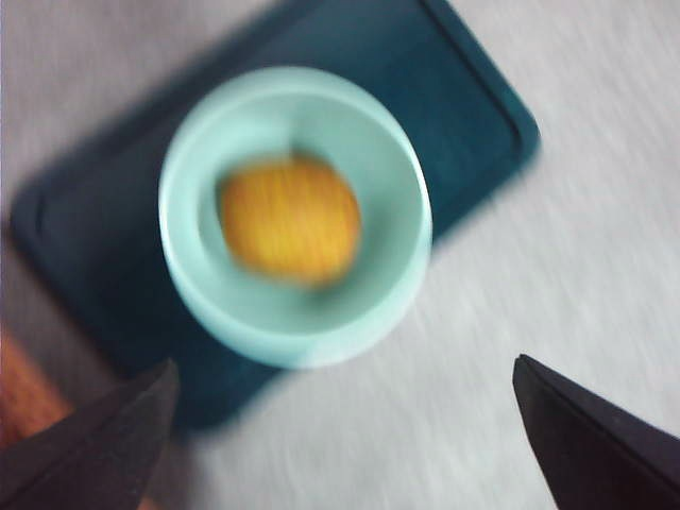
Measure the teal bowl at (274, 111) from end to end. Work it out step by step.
Actual span ≈ 17.0 cm
Edges: (295, 68), (295, 367)
Apparent span = 367 − 68 = 299 px
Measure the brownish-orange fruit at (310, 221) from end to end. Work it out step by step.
Actual span ≈ 6.7 cm
Edges: (222, 221), (359, 221)
Apparent span = 359 − 222 = 137 px
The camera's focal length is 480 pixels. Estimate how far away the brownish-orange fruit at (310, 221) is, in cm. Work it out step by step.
Distance = focal length × actual span / apparent span = 480 × 6.7 / 137 = 23.5 cm
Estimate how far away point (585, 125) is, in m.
0.299
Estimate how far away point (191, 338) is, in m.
0.261
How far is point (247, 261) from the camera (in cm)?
23.2
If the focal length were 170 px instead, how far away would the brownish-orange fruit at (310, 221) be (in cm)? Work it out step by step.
Distance = focal length × actual span / apparent span = 170 × 6.7 / 137 = 8.3 cm
